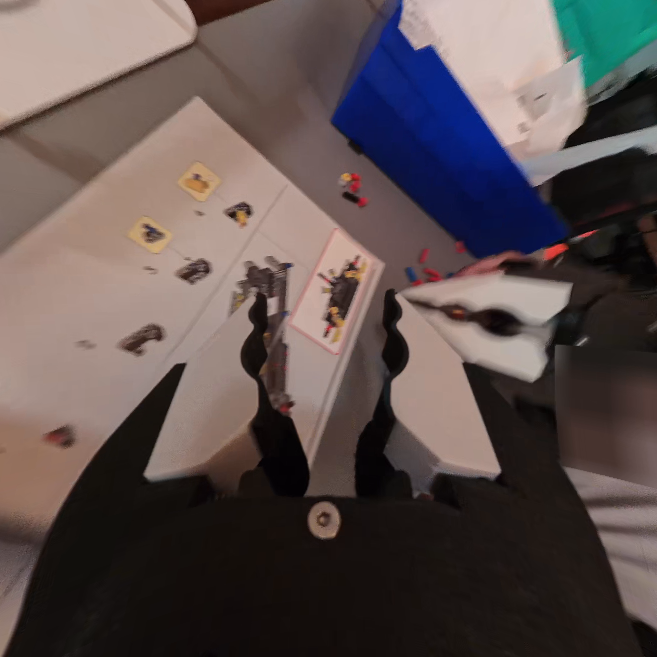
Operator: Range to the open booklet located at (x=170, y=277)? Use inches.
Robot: The open booklet located at (x=170, y=277) sits about 6.4 in away.
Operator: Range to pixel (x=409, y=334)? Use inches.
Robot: Pixel (x=409, y=334) sits about 4.2 in away.
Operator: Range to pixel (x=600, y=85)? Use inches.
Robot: Pixel (x=600, y=85) sits about 132.8 in away.
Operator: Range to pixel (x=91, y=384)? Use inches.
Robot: Pixel (x=91, y=384) sits about 5.2 in away.
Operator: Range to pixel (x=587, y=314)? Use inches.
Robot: Pixel (x=587, y=314) sits about 6.6 in away.
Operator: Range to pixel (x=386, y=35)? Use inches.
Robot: Pixel (x=386, y=35) sits about 8.0 in away.
